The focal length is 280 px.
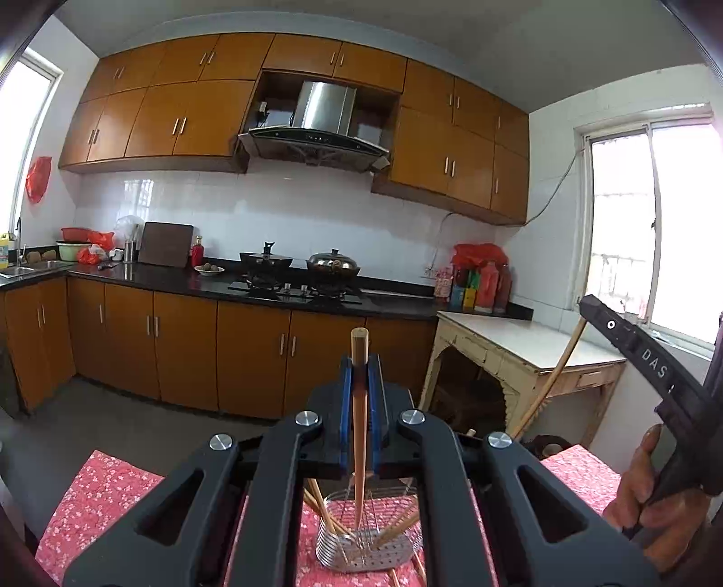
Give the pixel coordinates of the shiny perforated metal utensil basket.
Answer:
[366, 549]

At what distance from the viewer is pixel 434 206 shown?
6.357 feet

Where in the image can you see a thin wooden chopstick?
[359, 434]

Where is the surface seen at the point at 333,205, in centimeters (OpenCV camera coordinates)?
(-18.6, -60.4, 183.7)

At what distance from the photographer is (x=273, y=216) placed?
1.757 meters

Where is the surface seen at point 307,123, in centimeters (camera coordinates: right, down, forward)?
(-31.5, -99.9, 140.5)

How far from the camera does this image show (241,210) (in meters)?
1.699

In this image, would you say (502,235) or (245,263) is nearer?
(245,263)

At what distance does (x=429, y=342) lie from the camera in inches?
60.06

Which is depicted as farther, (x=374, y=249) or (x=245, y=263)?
(x=374, y=249)

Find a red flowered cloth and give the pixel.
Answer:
[100, 488]

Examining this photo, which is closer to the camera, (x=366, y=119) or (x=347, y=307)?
(x=347, y=307)

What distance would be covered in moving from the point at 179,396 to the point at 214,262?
0.909m

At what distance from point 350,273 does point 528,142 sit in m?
1.778

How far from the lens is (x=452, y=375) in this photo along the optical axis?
1510 millimetres

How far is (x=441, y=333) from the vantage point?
1.410 m

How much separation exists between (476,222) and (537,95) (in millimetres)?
1224

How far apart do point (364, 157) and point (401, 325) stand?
0.979 m

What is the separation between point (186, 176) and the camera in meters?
1.562

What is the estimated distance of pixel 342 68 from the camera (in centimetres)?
131.8

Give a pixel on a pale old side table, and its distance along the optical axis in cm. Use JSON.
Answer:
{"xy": [529, 357], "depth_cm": 80.6}
